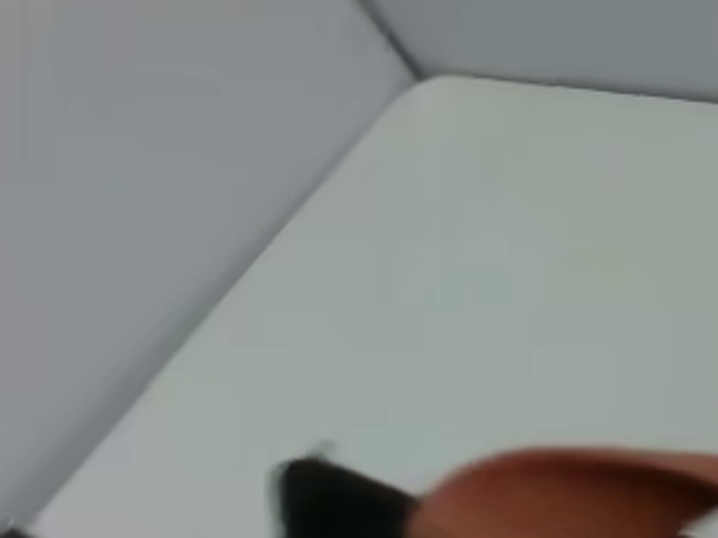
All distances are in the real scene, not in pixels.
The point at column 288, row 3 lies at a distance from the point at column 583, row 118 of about 158 millimetres.
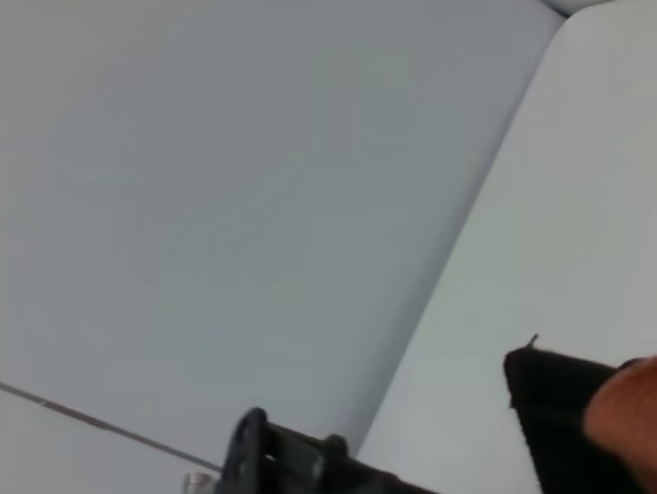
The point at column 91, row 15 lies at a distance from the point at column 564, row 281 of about 322 millimetres.
